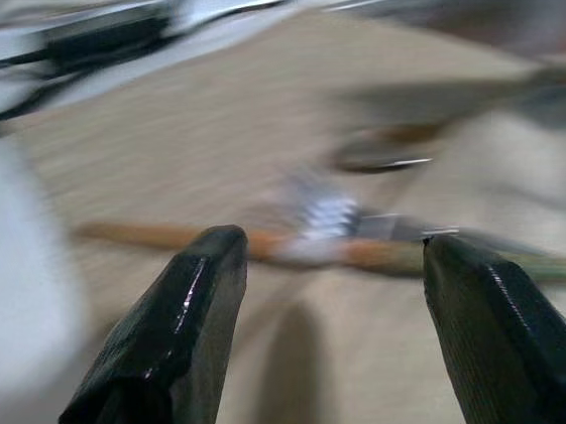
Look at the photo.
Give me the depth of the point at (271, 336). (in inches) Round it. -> 6 inches
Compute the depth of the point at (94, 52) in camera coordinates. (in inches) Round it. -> 16 inches
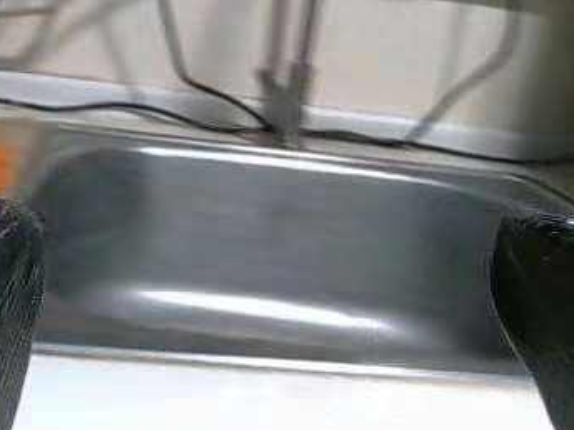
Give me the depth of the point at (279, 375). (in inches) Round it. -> 12 inches
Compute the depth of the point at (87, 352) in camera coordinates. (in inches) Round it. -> 11 inches
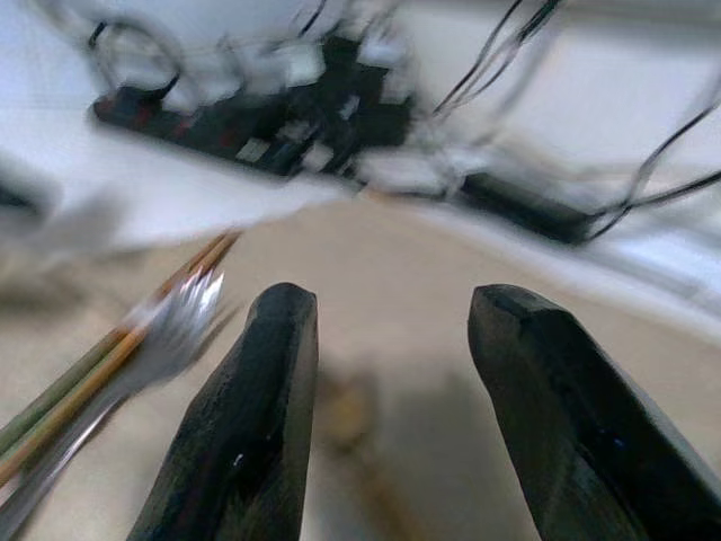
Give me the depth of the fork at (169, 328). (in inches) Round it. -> 9 inches
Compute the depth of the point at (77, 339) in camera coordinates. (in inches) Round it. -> 8 inches
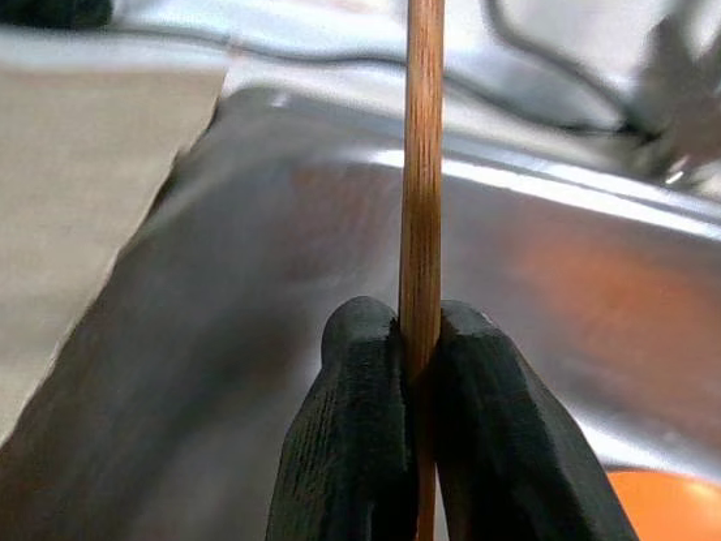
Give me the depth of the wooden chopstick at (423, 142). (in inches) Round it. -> 4 inches
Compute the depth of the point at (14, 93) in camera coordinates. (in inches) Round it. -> 10 inches
